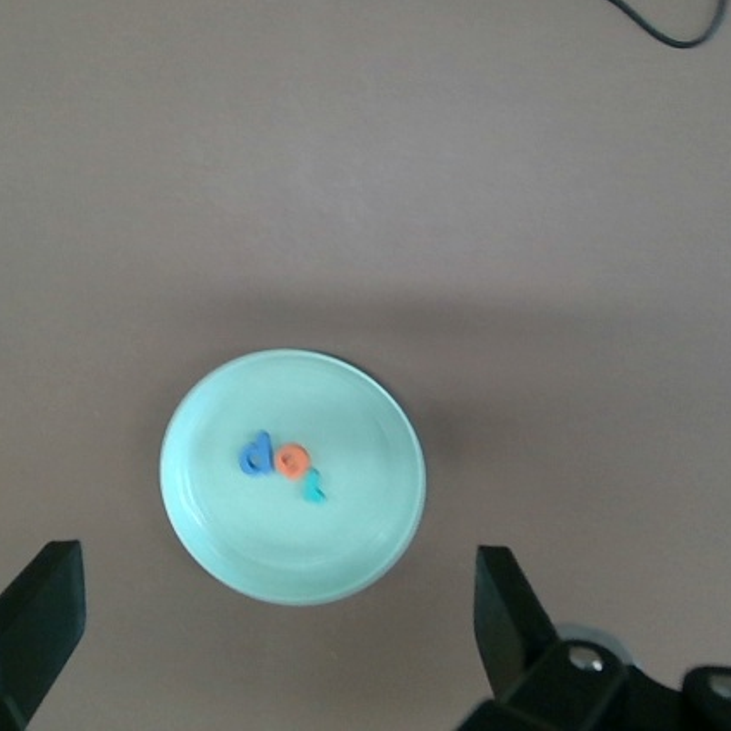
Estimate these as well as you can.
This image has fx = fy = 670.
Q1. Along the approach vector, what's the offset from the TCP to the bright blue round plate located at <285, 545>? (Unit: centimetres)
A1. about 34.8 cm

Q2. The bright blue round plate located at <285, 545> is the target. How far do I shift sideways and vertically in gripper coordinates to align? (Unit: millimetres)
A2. left 21 mm, down 160 mm

